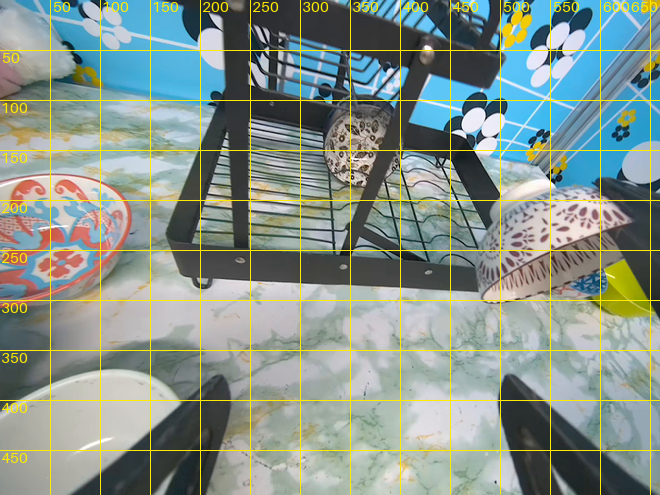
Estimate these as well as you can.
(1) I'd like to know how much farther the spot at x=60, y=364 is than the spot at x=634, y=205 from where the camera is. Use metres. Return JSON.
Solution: {"result_m": 0.12}
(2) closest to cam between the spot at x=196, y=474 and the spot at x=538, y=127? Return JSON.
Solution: {"result": "spot at x=196, y=474"}
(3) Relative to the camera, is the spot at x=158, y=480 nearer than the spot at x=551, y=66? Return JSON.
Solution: {"result": true}
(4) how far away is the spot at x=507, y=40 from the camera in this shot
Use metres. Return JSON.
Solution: {"result_m": 0.46}
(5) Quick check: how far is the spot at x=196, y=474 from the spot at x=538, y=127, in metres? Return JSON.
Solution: {"result_m": 0.83}
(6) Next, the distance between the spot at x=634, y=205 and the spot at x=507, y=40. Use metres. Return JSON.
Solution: {"result_m": 0.51}
